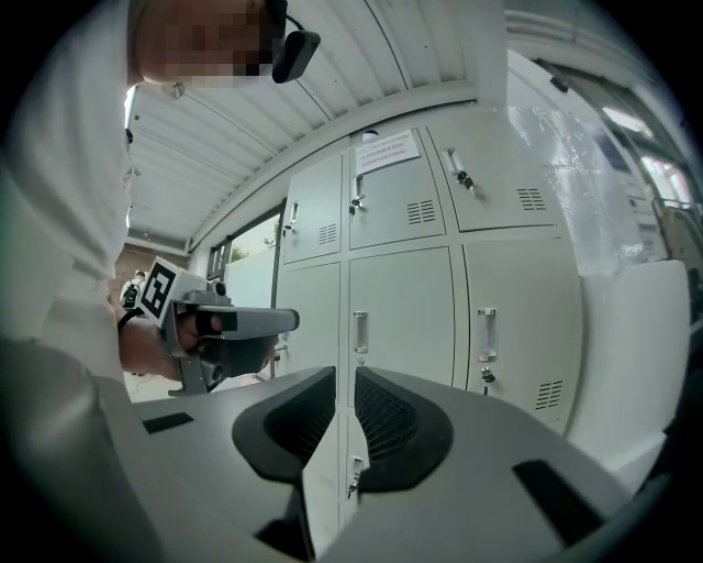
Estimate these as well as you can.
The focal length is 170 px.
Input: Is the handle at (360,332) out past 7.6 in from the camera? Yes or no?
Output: yes
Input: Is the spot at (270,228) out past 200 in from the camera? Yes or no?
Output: no
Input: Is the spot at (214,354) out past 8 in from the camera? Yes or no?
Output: no
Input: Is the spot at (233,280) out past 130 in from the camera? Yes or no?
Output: no
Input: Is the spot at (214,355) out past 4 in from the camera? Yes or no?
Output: yes
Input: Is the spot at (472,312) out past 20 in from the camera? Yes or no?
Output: no
